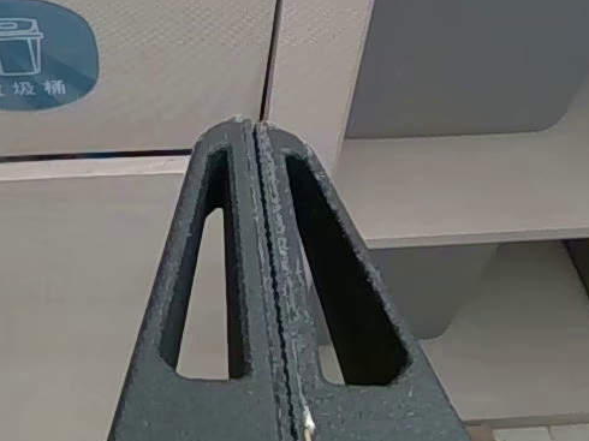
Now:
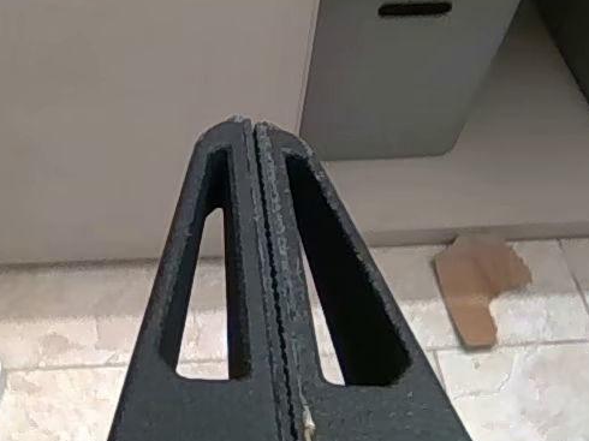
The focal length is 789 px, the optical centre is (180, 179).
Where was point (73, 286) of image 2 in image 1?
out of view
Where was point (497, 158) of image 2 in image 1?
[488, 339]
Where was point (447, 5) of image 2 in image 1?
hidden
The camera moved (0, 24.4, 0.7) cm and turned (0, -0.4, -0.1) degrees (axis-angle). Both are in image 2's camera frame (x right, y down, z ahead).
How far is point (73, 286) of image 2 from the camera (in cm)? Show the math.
Same point in image 1: out of view, so can't triangulate
Estimated depth ≈ 96.1 cm
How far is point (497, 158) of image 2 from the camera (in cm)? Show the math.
Same point in image 1: (488, 339)
Lens distortion: small
Without the rotation = (488, 339) rotated by (0, 0.4, 0.1) degrees = (494, 340)
Shift in y = 340 - 158 = 182 px
Pixels from centre = 340 - 179 = 161 px
Depth = (focal length * move down - pixels from centre * move ahead) / shift = (789 * 24.4 - 161 * 0.7) / 182 = (19251.6 - 112.7) / 182 = 19138.9 / 182 = 105.2 cm
